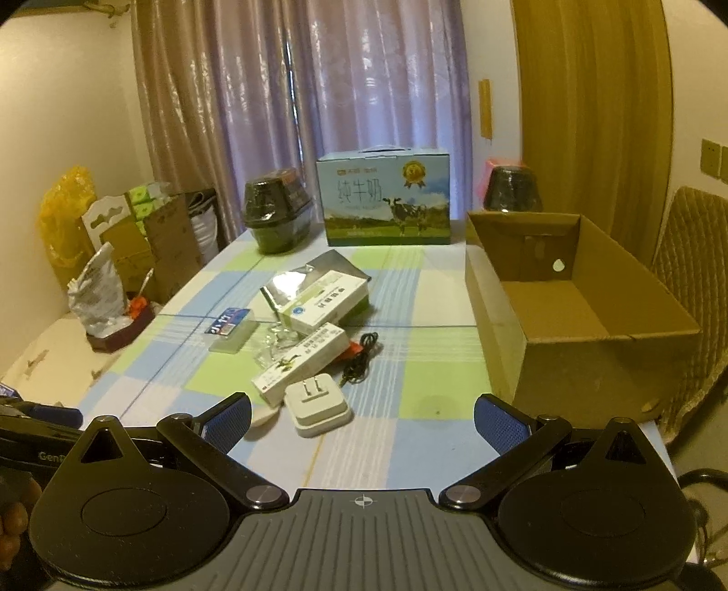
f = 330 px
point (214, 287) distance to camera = 66.4 centimetres
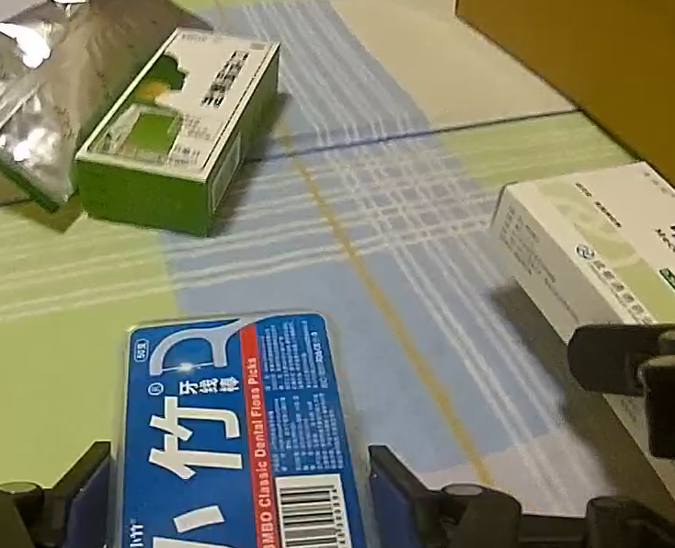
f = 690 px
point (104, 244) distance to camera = 26.1 centimetres
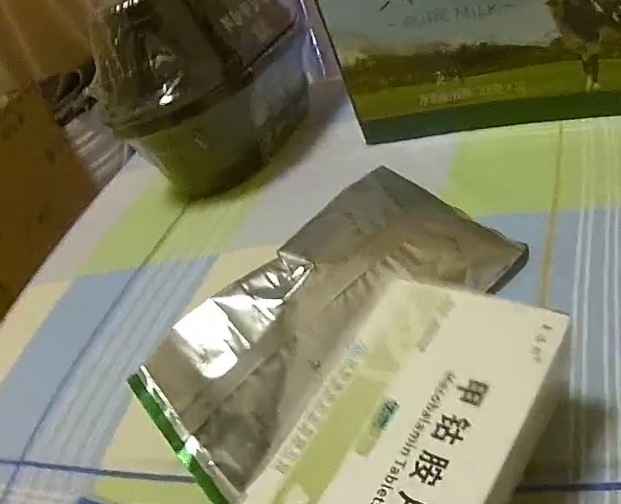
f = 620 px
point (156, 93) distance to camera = 43.0 centimetres
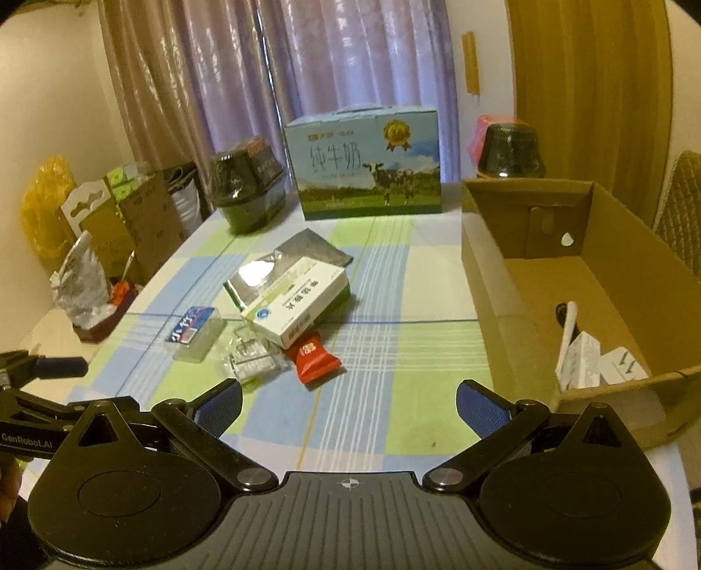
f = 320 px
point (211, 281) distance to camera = 54.0 centimetres
